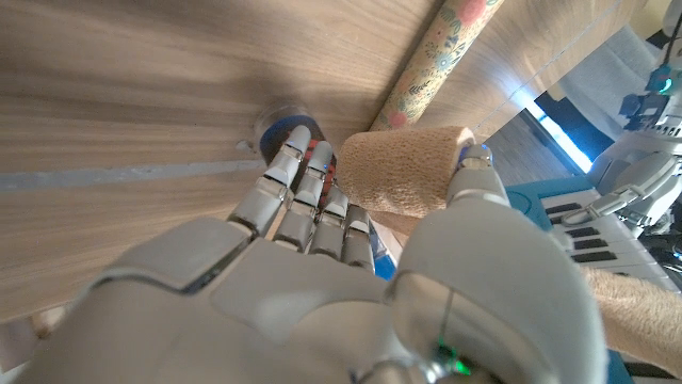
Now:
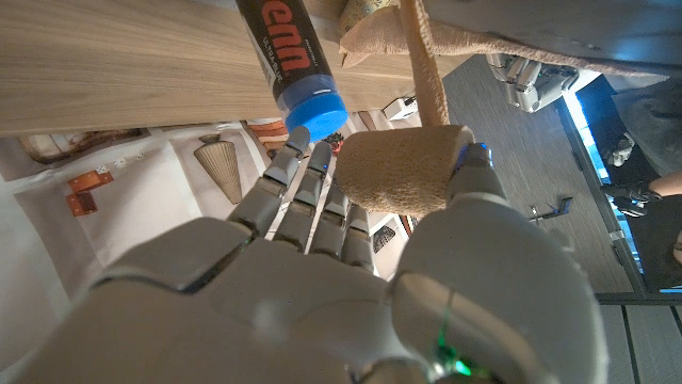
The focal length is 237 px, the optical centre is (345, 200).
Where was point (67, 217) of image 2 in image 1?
out of view
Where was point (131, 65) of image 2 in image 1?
[154, 232]
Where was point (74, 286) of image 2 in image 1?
out of view
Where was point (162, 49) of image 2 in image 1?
[186, 214]
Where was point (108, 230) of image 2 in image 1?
out of view
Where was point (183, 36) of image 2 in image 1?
[208, 200]
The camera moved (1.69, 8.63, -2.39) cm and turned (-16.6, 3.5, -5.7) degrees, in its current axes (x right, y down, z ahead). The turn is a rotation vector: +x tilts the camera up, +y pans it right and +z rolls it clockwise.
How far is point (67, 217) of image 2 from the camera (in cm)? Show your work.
Same point in image 1: out of view, so can't triangulate
Estimated depth ≈ 34.0 cm
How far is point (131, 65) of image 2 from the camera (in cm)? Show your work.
Same point in image 1: (154, 232)
Lens distortion: small, but non-square pixels can throw off triangulation
Estimated depth ≈ 29.9 cm
